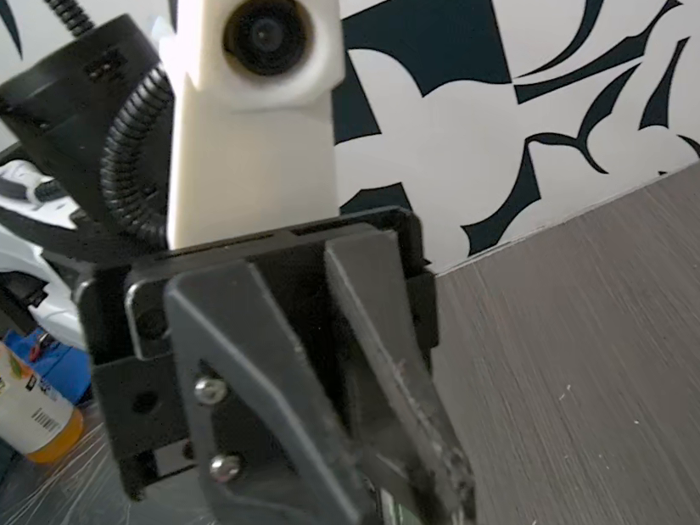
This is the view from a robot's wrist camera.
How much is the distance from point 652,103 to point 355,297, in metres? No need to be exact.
~0.66m
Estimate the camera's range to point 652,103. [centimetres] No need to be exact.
~66cm
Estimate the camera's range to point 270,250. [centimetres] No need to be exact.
~16cm
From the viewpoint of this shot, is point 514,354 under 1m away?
yes
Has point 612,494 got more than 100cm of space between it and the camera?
no
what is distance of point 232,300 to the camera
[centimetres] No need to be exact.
~15cm
